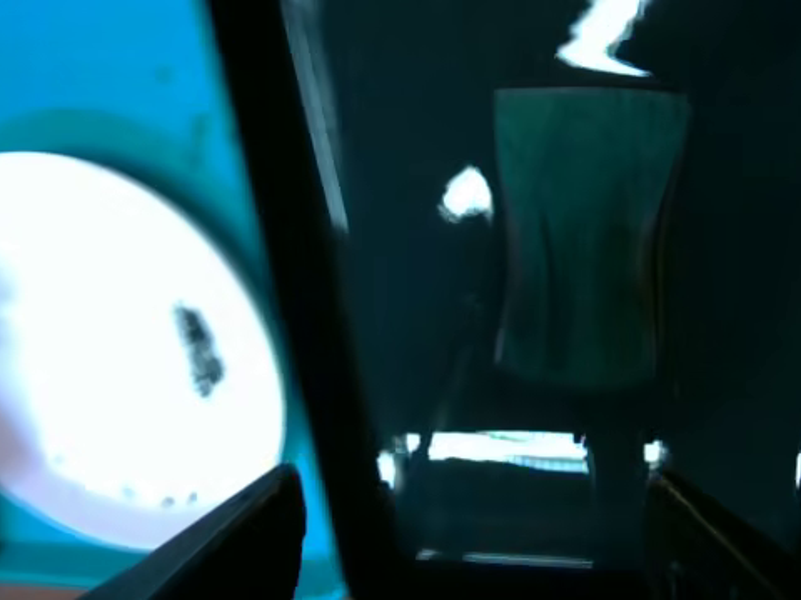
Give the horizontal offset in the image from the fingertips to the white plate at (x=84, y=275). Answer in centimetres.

Left 17.2 centimetres.

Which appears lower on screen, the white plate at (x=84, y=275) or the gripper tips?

The gripper tips.

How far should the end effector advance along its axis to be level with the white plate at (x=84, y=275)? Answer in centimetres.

14.8 centimetres.

